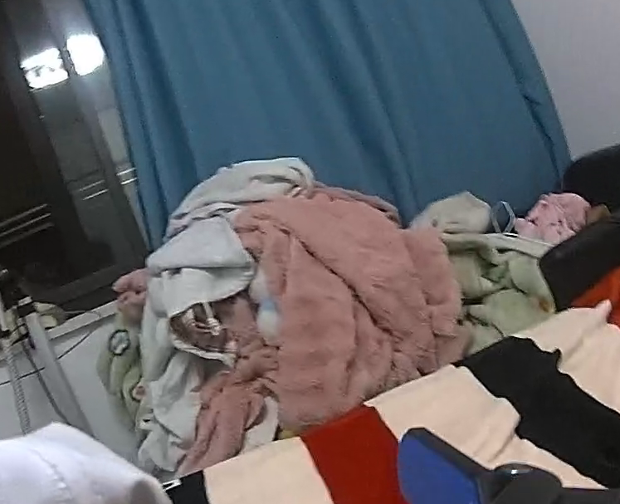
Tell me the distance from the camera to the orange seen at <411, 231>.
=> I don't see any orange in this image.
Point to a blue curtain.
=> <292, 50>
